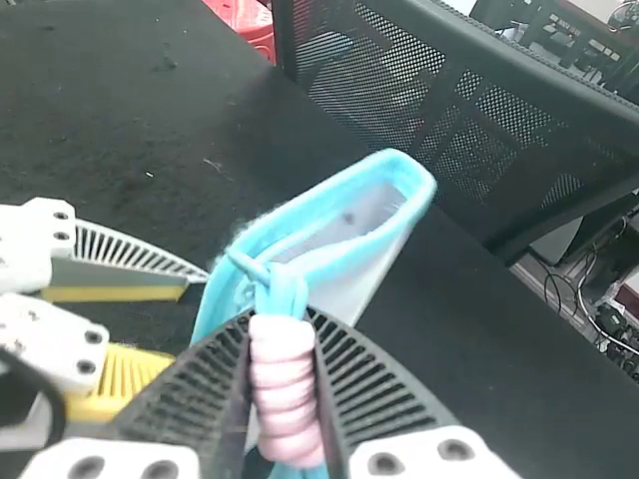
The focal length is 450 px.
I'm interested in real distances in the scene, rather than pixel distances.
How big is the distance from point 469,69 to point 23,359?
1.393 ft

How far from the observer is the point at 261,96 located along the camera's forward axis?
55.5 centimetres

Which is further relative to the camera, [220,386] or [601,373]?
[601,373]

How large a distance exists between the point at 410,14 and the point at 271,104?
0.199 meters

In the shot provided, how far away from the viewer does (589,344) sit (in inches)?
18.04

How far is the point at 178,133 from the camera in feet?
1.574

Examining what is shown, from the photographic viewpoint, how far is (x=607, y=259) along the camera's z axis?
4.556ft

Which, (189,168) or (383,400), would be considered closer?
(383,400)

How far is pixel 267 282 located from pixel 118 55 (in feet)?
1.683

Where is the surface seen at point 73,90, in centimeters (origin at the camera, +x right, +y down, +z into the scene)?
(-26.8, -15.8, 47.6)

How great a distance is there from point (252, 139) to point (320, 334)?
417 millimetres

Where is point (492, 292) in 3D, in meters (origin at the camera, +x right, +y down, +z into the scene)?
(0.170, 0.054, 0.465)

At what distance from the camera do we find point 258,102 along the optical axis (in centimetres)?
54.6

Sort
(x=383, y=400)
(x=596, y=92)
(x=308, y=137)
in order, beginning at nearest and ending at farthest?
(x=383, y=400) → (x=596, y=92) → (x=308, y=137)

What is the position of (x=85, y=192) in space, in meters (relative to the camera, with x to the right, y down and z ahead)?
(-0.218, -0.043, 0.406)

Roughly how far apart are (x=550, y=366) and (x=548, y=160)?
0.664 feet

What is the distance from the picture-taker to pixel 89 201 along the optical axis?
1.315 ft

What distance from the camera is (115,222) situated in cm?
39.6

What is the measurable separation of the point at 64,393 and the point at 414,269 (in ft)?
1.195

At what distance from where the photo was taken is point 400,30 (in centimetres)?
45.4

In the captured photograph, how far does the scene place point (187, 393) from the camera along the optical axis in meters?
0.094

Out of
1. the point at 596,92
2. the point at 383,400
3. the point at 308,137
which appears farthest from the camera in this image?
the point at 308,137
